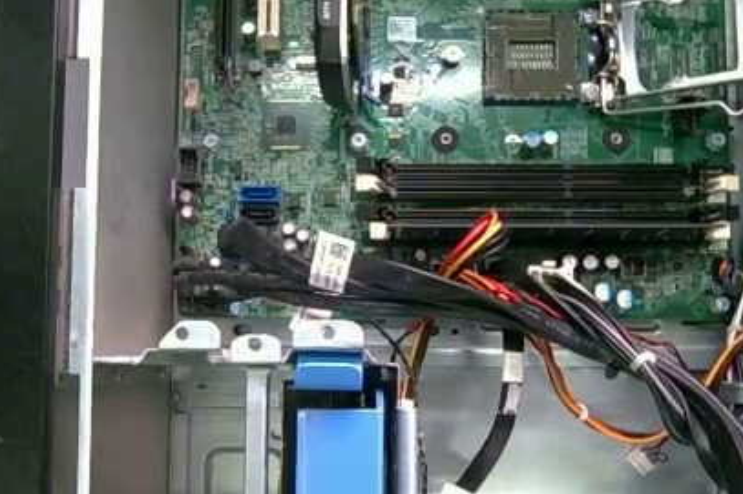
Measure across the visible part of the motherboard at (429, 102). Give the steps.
True size: about 22.2 cm
Endpoints: (181, 102), (690, 102)
Apparent size = 690 - 181 = 509 px
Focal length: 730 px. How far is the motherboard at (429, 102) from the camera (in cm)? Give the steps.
Distance from the camera = focal length * true size / apparent size = 730 * 22.2 / 509 = 31.8 cm
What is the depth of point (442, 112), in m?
0.322
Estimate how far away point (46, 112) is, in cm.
16.8
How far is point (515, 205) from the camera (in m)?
0.311
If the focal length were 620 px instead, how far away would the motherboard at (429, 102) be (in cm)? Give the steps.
Distance from the camera = focal length * true size / apparent size = 620 * 22.2 / 509 = 27.0 cm
